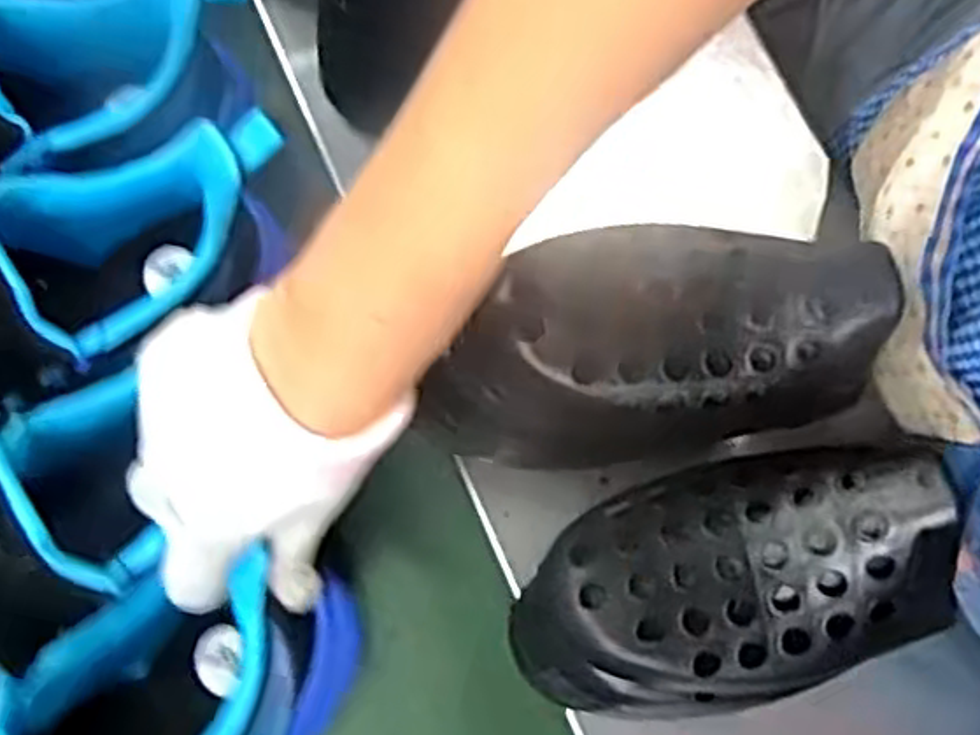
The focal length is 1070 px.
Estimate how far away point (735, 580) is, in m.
0.357
